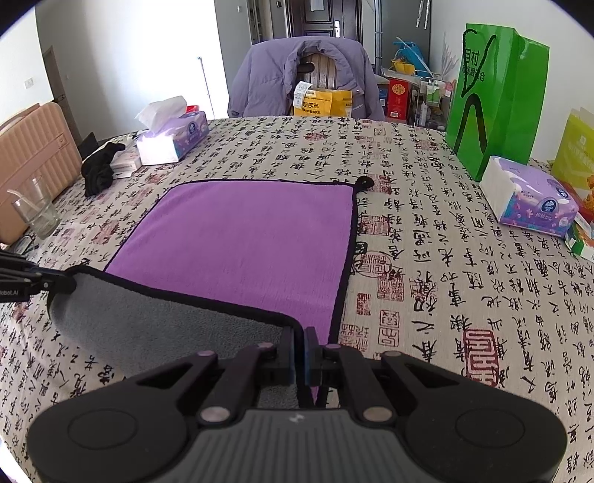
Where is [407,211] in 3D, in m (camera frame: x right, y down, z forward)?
(0.137, -0.071, 0.323)

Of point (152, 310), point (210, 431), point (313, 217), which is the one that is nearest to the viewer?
point (210, 431)

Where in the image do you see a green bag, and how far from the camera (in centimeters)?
(494, 97), 27.2 centimeters

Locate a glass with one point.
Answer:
[35, 208]

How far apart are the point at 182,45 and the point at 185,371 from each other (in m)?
3.160

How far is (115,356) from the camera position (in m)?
0.176

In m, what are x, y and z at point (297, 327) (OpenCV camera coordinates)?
(0.000, 0.034, 0.153)

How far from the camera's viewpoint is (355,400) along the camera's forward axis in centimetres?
6.0

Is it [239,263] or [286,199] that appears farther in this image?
[286,199]

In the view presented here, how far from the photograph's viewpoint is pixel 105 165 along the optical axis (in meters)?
0.440

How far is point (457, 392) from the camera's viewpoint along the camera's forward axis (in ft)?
0.191

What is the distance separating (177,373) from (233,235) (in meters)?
0.245

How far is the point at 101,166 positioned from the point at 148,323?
465mm

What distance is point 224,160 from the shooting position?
0.450 m

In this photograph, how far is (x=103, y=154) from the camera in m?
0.456

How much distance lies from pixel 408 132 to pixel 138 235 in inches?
21.09

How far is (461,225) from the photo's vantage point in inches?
11.89

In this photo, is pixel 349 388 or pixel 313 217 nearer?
pixel 349 388

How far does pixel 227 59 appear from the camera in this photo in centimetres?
213.6
